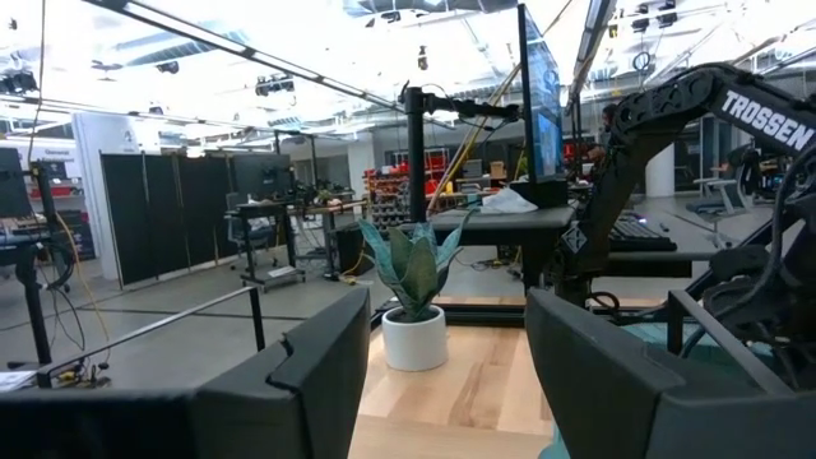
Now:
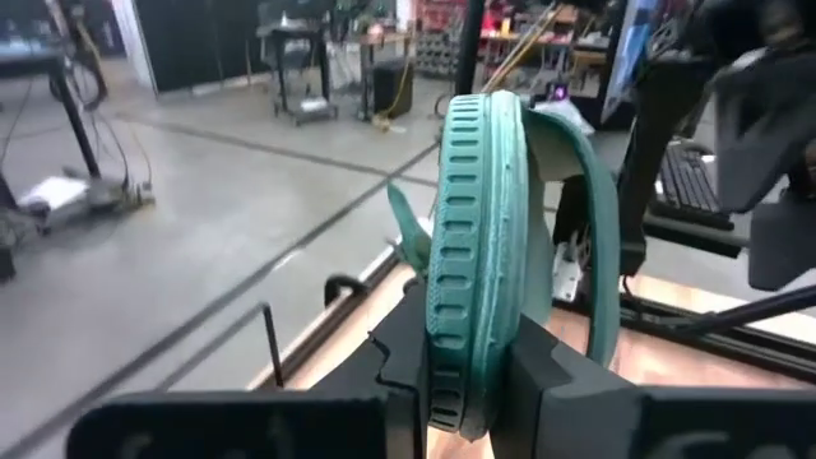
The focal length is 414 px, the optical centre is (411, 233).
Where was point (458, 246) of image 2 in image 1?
moved
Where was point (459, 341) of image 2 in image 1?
moved
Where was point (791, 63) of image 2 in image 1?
moved
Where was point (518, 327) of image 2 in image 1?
on the gripper
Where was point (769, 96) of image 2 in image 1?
moved
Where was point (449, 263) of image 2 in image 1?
moved
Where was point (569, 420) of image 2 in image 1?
on the gripper
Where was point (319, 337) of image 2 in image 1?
hidden
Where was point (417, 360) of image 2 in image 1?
on the gripper
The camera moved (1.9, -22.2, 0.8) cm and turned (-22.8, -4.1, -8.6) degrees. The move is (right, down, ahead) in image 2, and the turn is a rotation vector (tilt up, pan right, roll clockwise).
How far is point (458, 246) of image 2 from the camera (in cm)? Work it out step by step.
Same point in image 1: it moved, so can't triangulate
Depth ≈ 8.5 cm
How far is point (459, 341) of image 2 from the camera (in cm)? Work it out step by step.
Same point in image 1: it moved, so can't triangulate
Depth ≈ 8.1 cm
